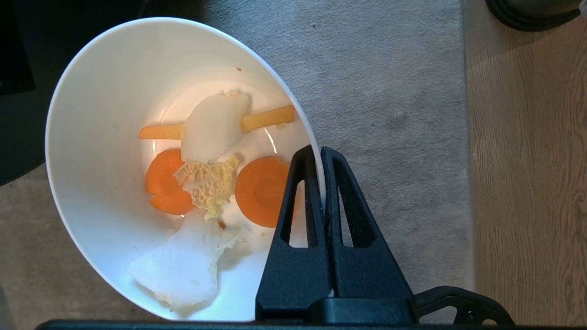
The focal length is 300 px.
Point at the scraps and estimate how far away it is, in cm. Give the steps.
Location: (211, 179)
Endpoints: (191, 197), (239, 164)
Apparent size = sqrt((239 - 191)^2 + (197 - 164)^2) = 58 px
Real size: about 2.9 cm
Distance from the camera = focal length * real size / apparent size = 300 * 2.9 / 58 = 15.0 cm
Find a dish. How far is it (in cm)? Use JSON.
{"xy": [105, 114], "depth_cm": 13.9}
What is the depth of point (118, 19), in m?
0.33
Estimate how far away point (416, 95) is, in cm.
69.6
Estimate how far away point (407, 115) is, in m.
0.71
